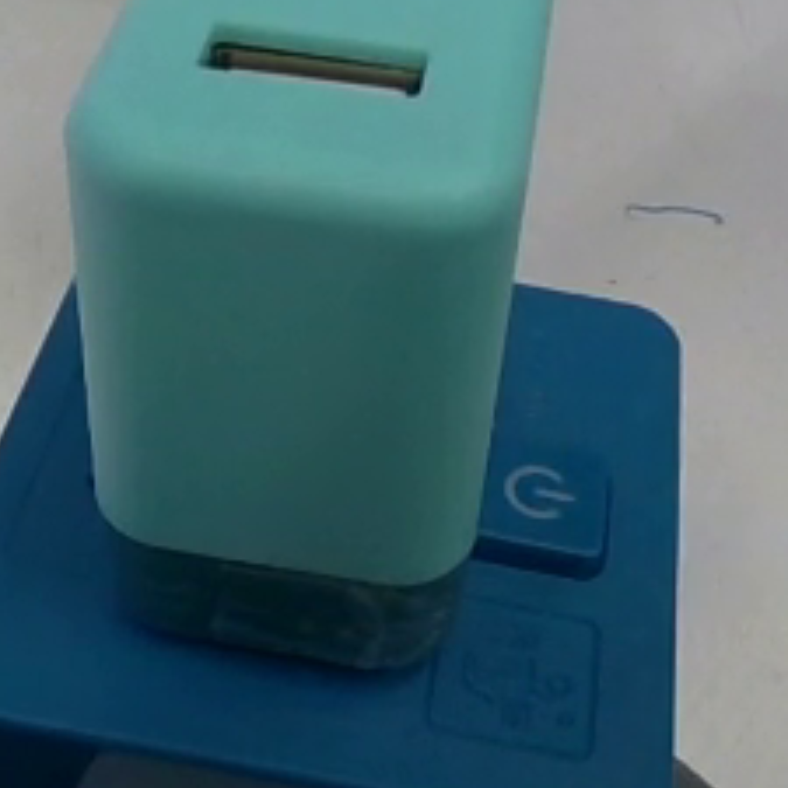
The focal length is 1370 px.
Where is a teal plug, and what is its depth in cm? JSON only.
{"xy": [299, 134], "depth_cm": 7.4}
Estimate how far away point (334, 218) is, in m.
0.073
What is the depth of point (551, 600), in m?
0.109
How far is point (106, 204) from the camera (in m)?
0.075
